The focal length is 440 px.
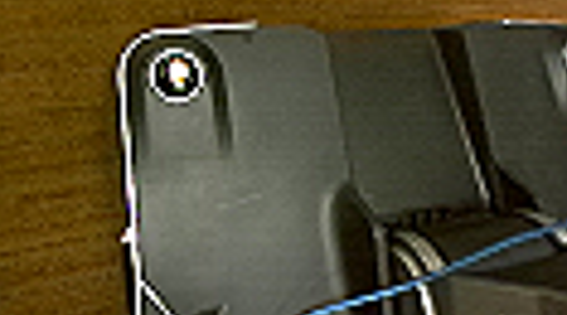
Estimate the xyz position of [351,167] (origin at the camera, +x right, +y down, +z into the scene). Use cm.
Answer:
(7.8, 1.1, 50.4)

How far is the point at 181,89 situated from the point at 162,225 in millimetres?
132

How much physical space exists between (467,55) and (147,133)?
0.399 m

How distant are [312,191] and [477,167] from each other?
0.232 meters

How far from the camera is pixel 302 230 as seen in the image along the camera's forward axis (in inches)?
17.53

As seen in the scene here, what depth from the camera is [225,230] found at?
0.430m

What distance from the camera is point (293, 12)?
1.972 ft

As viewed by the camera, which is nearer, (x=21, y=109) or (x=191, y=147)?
(x=191, y=147)

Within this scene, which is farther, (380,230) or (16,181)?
(16,181)

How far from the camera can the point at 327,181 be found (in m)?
0.462

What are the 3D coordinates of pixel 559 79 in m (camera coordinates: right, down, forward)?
(0.372, -0.105, 0.583)

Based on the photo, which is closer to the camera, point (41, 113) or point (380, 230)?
point (380, 230)

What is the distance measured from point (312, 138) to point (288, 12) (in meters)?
0.224

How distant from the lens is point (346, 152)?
476 mm

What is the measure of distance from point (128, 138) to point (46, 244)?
19.8cm

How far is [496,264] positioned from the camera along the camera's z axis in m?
0.387

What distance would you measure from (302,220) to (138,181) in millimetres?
164

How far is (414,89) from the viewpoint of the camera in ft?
1.840

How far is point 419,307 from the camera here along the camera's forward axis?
397 mm

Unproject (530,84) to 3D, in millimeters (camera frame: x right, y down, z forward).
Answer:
(324, -96, 568)

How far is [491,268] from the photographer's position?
38.0cm
